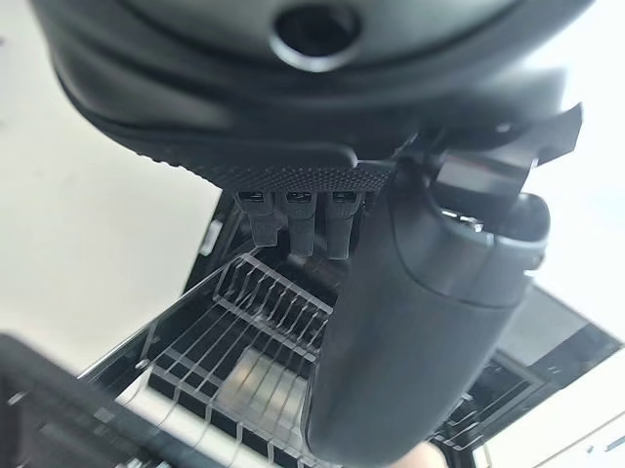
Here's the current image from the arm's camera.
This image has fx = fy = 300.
- Pixel (451, 363) or pixel (194, 331): which one is nearer the camera?
- Pixel (451, 363)
- Say which is more distant from the camera: pixel (333, 174) or pixel (250, 207).
- Pixel (250, 207)
- I'd like the distance from the camera to pixel (433, 409). I need it in cm.
- Approximately 7.1 centimeters
- Give me the direct distance from pixel (451, 363) to pixel (308, 444). I need it in cm.
- Approximately 6.2 centimeters
- Estimate how far from the lens pixel (338, 423) is. I need it in cm.
- Approximately 8.1 centimeters
- Compute the depth of pixel (308, 444) in camera coordinates. I need it in cm.
- Approximately 9.7 centimeters
- In three-dimensional space, how far apart are pixel (333, 174) and pixel (194, 331) (cm)?
- Approximately 44.2 centimeters
